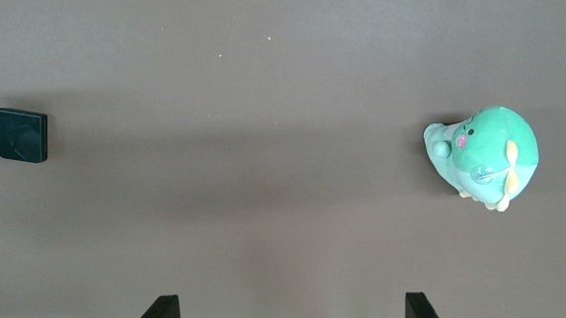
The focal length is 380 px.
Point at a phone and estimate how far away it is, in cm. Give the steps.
Position in the image: (22, 135)
Edge pixels: (24, 111), (24, 161)
Size in the image = 161 - 111 = 50 px
Physical size: about 8.5 cm
Depth = focal length * physical size / size in the image = 380 * 8.5 / 50 = 64.6 cm
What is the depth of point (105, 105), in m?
0.629
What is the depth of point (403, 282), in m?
0.699
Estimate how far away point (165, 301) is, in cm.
14.7
